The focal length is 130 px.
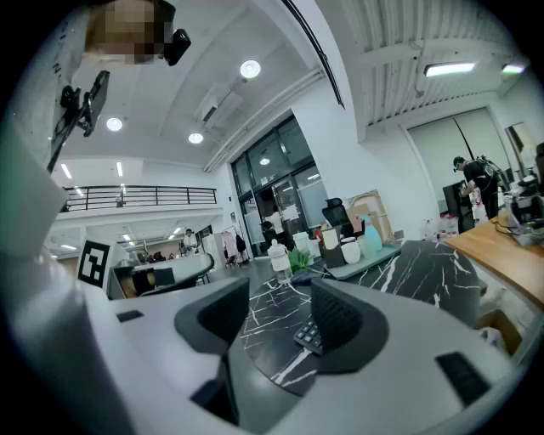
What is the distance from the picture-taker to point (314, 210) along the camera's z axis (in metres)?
3.620

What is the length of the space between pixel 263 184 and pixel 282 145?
4.895 feet

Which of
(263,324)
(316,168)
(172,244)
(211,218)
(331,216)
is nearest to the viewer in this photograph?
(263,324)

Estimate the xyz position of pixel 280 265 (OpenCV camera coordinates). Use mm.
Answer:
(20, 219, 549)

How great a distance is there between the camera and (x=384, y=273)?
1.051 feet

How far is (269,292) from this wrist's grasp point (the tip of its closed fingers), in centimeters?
46.8

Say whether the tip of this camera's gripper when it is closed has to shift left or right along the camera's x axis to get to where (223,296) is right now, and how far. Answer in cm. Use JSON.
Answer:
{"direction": "left", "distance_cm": 2.3}

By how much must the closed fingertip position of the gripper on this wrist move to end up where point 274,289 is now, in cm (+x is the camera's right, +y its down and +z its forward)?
(0.5, 26.2, 40.3)

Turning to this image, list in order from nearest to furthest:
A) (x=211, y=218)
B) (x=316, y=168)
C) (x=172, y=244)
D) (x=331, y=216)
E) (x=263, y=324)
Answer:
(x=263, y=324)
(x=331, y=216)
(x=316, y=168)
(x=172, y=244)
(x=211, y=218)

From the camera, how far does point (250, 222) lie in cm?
492.9

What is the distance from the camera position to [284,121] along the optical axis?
12.366 ft

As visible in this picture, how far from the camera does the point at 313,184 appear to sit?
3.578m

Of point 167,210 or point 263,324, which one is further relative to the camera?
point 167,210

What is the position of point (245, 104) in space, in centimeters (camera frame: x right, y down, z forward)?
(-97.9, -363.7, 331.9)

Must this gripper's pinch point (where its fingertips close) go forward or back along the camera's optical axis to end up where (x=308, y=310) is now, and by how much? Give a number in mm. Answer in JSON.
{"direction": "forward", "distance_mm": 197}

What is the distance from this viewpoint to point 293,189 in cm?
393.7

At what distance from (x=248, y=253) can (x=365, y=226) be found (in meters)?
4.728

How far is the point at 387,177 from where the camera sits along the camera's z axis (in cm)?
220.2

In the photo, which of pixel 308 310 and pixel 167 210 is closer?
pixel 308 310

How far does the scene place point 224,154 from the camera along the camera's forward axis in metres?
4.738

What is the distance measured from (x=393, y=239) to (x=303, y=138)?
139.73 inches

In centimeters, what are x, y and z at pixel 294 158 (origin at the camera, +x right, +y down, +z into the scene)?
(59.4, -180.4, 378.1)

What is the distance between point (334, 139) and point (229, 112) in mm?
3371

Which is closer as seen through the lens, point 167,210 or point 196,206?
point 167,210

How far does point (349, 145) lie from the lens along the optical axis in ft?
8.419

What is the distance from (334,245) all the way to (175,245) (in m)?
5.701

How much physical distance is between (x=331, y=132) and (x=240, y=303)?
3713 mm
